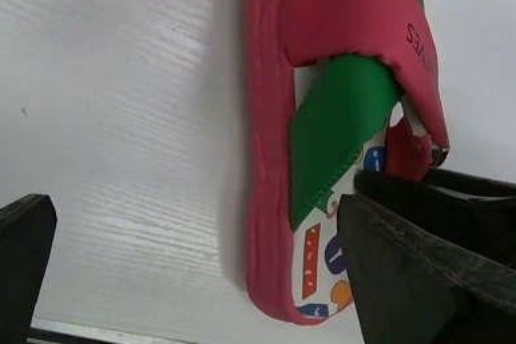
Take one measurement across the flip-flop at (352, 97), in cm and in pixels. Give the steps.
Actual size: about 9.5 cm
Edge pixels: (251, 97), (438, 98)
Size in the image = sqrt((438 - 251)^2 + (98 - 97)^2) = 187 px
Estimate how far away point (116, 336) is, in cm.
31.2
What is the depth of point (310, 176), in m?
0.259
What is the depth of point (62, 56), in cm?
26.7
